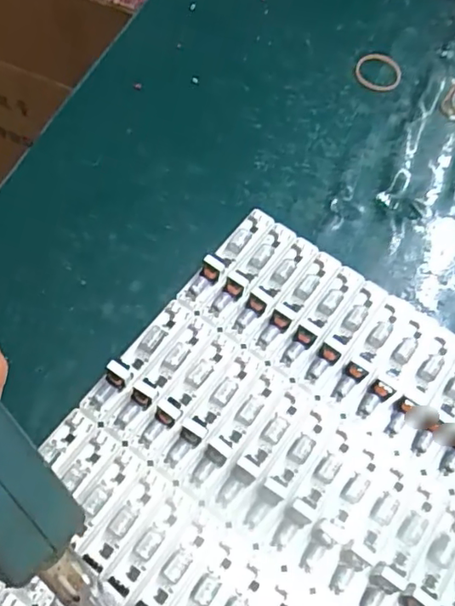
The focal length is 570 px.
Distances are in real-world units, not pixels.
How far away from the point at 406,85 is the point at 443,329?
0.178 metres

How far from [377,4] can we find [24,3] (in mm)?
517

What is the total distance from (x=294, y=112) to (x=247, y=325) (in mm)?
156

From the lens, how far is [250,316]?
29.4cm

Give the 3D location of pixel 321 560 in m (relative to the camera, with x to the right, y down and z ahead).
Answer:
(0.041, 0.112, 0.244)

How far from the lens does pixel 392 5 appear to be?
0.423 metres

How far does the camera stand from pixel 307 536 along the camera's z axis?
0.247m

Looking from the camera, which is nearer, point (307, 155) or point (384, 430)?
point (384, 430)

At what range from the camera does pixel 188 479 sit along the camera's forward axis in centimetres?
25.7

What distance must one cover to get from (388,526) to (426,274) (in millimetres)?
137

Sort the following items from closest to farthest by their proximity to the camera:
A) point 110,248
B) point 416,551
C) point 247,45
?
point 416,551, point 110,248, point 247,45

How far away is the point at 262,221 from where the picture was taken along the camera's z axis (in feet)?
1.072

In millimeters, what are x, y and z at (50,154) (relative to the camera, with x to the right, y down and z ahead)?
(-104, -87, 336)

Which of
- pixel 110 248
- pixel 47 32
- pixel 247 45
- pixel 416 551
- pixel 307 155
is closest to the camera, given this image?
pixel 416 551

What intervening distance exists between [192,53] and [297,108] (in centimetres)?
8.2

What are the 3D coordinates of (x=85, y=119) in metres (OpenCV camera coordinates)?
(-0.087, -0.112, 0.353)

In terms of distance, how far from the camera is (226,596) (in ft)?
0.772

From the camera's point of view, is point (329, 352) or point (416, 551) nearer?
point (416, 551)

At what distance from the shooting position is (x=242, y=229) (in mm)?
321

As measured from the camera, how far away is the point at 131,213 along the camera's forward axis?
32.4cm

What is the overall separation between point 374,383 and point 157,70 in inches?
9.65

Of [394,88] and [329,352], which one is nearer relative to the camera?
[329,352]

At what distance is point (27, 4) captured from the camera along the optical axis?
74.6cm
